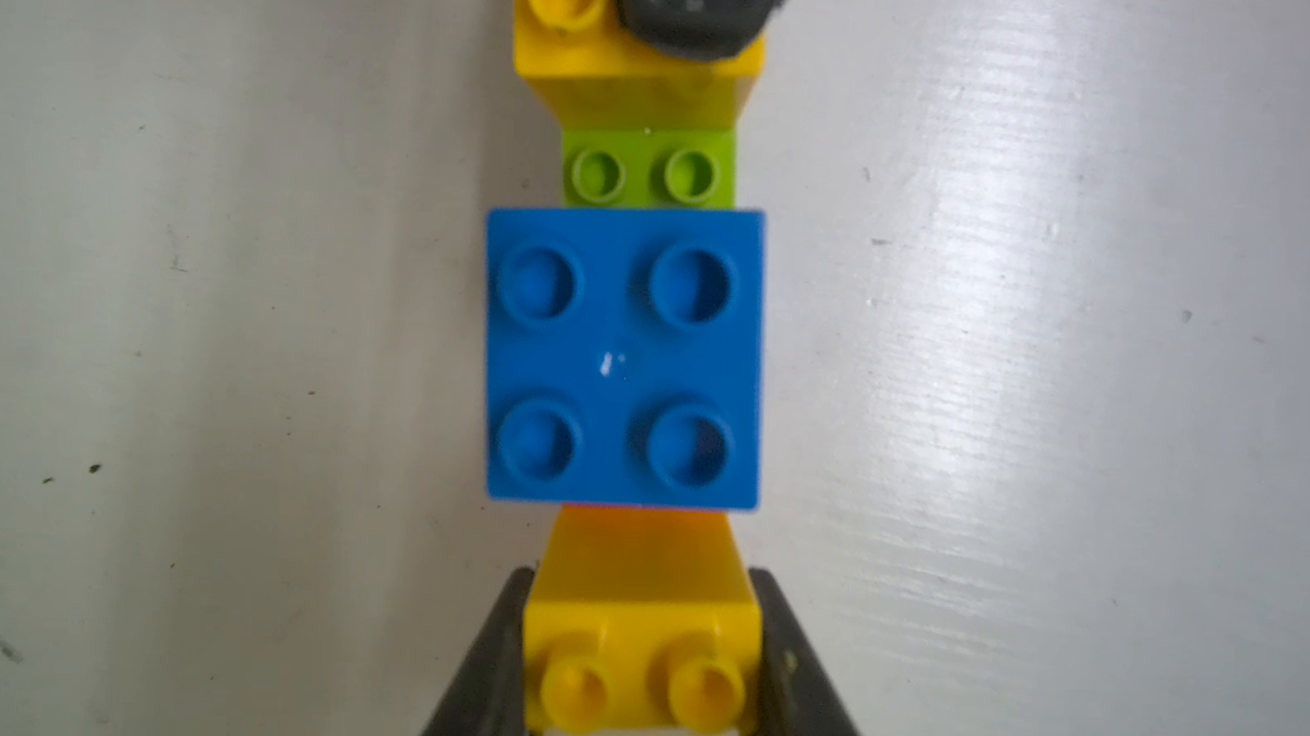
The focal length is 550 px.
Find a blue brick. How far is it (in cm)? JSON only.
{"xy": [625, 298], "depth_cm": 7.4}
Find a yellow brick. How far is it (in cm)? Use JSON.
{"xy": [641, 612], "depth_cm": 7.2}
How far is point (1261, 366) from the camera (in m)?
0.15
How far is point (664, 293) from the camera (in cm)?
7.2
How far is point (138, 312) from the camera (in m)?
0.17
